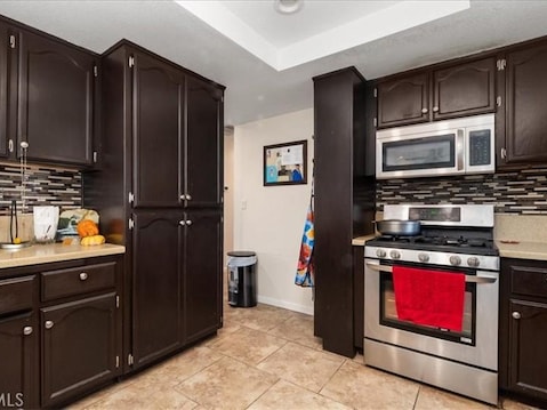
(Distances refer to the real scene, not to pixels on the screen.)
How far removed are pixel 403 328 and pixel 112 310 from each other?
191cm

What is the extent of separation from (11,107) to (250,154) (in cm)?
236

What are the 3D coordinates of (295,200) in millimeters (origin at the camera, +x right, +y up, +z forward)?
(236, 50, 3418)

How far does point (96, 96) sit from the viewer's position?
7.00 ft

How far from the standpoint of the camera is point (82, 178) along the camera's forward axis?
7.65 feet

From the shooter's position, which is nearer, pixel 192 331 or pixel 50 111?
pixel 50 111

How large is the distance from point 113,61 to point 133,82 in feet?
0.79

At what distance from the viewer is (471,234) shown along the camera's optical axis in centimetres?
235

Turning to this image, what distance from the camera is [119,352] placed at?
6.35 feet

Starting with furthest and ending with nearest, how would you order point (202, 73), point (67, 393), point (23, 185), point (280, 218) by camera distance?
point (280, 218) → point (202, 73) → point (23, 185) → point (67, 393)

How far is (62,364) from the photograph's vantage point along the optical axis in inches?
66.5

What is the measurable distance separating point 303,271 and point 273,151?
1.47 metres

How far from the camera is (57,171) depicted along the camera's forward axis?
2238mm

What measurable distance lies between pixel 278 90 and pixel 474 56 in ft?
4.92

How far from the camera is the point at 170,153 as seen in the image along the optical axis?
224 centimetres

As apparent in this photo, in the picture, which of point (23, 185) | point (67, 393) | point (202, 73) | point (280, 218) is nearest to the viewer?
point (67, 393)

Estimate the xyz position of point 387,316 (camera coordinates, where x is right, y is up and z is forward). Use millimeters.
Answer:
(801, -788, 2193)

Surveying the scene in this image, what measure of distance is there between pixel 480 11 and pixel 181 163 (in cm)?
208

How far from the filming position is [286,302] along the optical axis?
3.48 meters

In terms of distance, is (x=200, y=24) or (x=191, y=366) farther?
(x=191, y=366)

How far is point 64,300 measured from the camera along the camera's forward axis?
1706mm

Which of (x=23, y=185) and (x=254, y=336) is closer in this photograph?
(x=23, y=185)

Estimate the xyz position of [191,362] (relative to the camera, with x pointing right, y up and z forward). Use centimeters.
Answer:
(-60, -114, 223)
